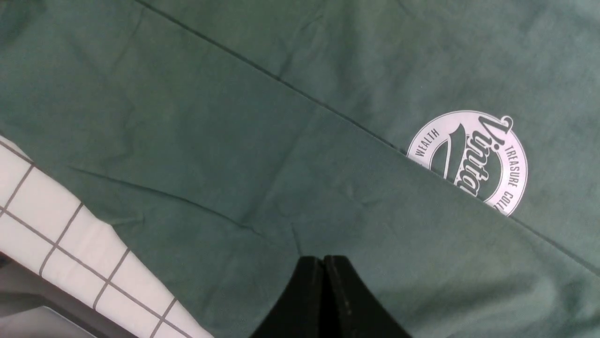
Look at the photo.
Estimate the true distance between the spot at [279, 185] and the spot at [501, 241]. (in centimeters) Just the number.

15.8

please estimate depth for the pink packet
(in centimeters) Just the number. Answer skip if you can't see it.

skip

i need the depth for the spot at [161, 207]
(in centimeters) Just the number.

30.9

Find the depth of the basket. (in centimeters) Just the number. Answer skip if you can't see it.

skip

